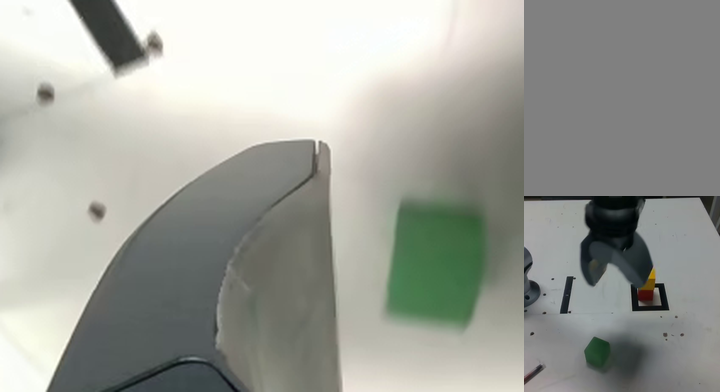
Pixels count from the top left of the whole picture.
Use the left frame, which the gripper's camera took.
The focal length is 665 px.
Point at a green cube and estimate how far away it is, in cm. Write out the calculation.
Position in the image: (437, 262)
Edge pixels: (393, 255), (484, 268)
Size in pixels = √((484 − 393)² + (268 − 255)²) = 92 px
True size ≈ 4.5 cm
Distance from the camera = focal length × true size / size in pixels = 665 × 4.5 / 92 = 32.5 cm
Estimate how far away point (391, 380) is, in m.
0.382
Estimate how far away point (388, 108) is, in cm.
28.8
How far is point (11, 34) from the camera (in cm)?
29.8
